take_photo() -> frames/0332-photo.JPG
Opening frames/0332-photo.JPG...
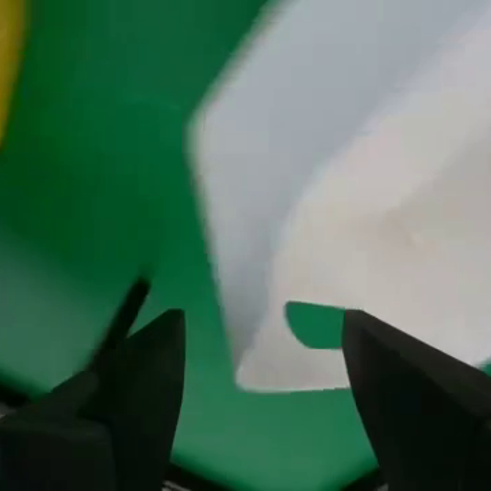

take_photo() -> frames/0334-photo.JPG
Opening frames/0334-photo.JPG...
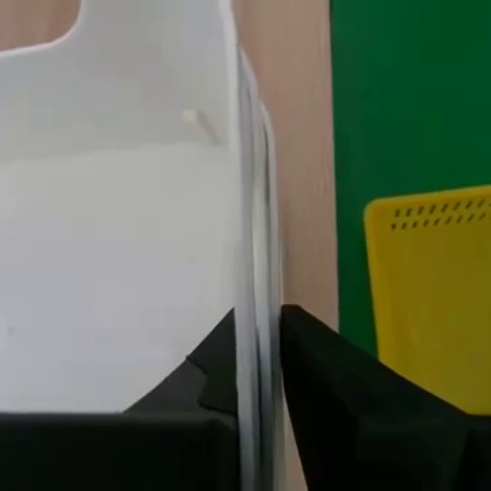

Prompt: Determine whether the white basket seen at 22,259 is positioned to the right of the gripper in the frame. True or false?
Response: false

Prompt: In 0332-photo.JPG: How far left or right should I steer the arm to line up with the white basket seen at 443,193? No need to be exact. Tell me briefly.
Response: 4 inches right, roughly.

